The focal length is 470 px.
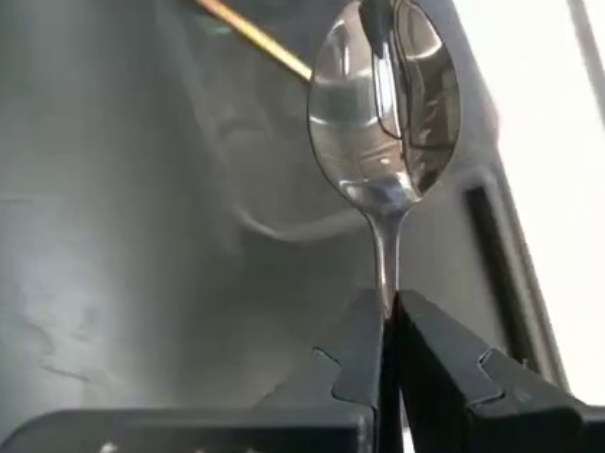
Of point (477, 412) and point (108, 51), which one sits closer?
point (477, 412)

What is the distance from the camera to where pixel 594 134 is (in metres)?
0.34

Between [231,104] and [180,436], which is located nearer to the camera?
[180,436]

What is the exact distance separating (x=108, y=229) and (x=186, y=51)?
0.367 feet

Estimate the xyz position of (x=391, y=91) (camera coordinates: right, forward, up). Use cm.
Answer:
(2.0, 10.5, 3.1)

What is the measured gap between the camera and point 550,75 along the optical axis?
1.125 feet

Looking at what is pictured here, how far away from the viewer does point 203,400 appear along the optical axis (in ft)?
0.84

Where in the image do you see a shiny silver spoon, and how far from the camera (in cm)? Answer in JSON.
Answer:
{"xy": [383, 99], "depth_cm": 10.5}

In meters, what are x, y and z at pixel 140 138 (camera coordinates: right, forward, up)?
(-0.089, 0.271, 0.049)

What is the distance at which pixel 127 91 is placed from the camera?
0.27m

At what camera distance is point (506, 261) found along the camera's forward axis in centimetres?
29.2

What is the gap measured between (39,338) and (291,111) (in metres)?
0.18

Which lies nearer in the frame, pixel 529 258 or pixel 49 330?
pixel 49 330

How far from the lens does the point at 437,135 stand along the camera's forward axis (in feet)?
0.35

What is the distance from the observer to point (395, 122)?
105 millimetres

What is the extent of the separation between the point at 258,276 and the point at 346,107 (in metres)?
0.18

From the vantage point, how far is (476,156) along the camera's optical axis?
0.30 meters
